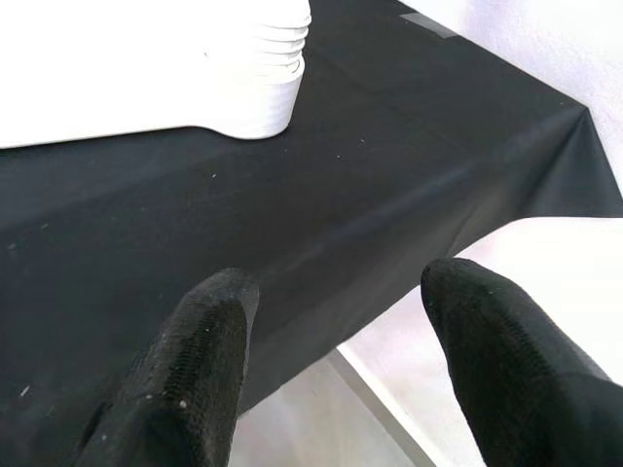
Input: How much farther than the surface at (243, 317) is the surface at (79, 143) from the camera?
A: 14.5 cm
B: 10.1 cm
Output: A
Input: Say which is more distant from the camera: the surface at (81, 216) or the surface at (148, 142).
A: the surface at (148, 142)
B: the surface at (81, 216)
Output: A
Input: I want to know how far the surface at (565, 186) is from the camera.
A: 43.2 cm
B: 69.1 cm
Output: A
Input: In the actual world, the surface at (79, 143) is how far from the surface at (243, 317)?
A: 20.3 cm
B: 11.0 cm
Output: A
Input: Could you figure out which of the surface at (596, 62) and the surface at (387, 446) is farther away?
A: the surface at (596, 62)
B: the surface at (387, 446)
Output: B
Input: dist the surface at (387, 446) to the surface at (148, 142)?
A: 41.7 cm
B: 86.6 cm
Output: B
